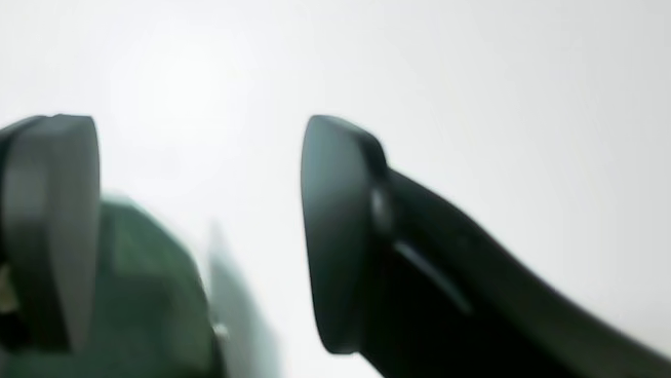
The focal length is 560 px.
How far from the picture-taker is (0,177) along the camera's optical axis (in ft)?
0.241

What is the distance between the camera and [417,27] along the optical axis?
11.56 inches

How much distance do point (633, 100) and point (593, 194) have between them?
0.050 m

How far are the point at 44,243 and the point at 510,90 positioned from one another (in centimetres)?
25.4

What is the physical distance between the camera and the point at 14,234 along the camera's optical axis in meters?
0.074

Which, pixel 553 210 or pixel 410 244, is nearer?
pixel 410 244

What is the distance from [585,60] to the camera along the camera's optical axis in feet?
0.975

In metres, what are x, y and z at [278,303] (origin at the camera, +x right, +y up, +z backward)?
(-0.028, -0.054, -0.263)

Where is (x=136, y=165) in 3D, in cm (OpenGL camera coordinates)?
(-9.9, 1.2, -26.9)

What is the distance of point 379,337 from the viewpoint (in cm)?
8.8

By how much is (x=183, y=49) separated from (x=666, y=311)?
0.833ft

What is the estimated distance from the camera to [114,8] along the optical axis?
0.927 feet

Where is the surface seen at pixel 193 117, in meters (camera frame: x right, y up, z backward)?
(-0.072, 0.036, -0.276)

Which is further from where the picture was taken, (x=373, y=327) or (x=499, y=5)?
(x=499, y=5)

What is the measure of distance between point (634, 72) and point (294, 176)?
16.9 cm

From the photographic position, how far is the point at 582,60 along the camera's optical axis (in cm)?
29.7

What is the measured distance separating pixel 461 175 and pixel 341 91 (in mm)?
70

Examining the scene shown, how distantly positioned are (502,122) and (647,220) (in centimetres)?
7.7

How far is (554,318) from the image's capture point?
0.067 metres

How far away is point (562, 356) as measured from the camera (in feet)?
0.199
